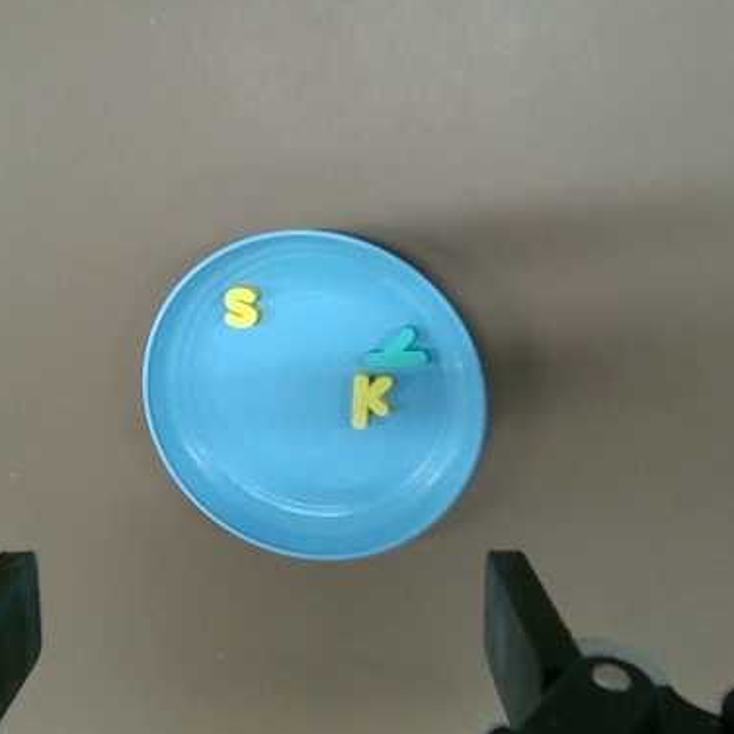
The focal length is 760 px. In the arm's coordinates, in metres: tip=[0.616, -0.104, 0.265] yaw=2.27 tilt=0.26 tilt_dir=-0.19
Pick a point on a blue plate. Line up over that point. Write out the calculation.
Blue plate: at (252, 410)
Spot straight below the gripper: (389, 276)
Error right in the picture ≈ -0.081 m
Error up in the picture ≈ -0.086 m
Picture right, in the arm's axes = (cos(yaw), sin(yaw)) = (cos(2.27), sin(2.27)) = (-0.644, 0.765)
Picture up, in the arm's axes = (-sin(yaw), cos(yaw)) = (-0.765, -0.644)
Move = error right * picture right + error up * picture up = -0.081 * (-0.644, 0.765) + (-0.086) * (-0.765, -0.644) = (0.118, -0.007) m
Goal = tip + move = (0.616, -0.104) + (0.118, -0.007) = (0.734, -0.111) m
Length of the move = sqrt(0.118^2 + (-0.007)^2) = 0.118 m
Lined up to begin with (within 0.02 m)? 0.118 >= 0.02, so no
